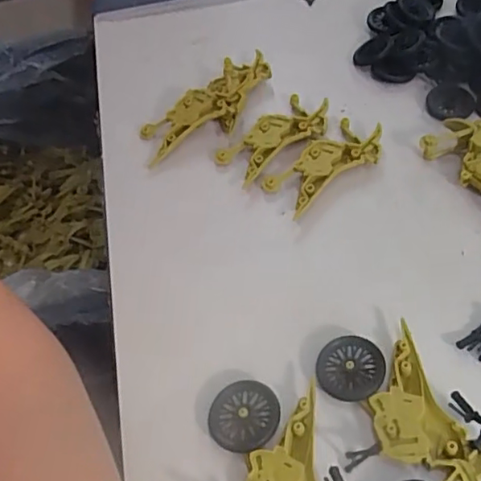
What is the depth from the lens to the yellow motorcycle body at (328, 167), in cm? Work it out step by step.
Edge pixels: (262, 188), (381, 126)
Real size across the line of sight ~ 10.0 cm
Size in pixels = sqrt((381 - 262)**2 + (188 - 126)**2) = 134 px
Focal length ~ 560 px
Distance = focal length * real size / size in pixels = 560 * 10.0 / 134 = 41.8 cm
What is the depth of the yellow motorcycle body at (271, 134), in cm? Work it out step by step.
Edge pixels: (216, 163), (326, 99)
Real size across the line of sight ~ 9.9 cm
Size in pixels = sqrt((326 - 216)**2 + (163 - 99)**2) = 127 px
Distance = focal length * real size / size in pixels = 560 * 9.9 / 127 = 43.7 cm
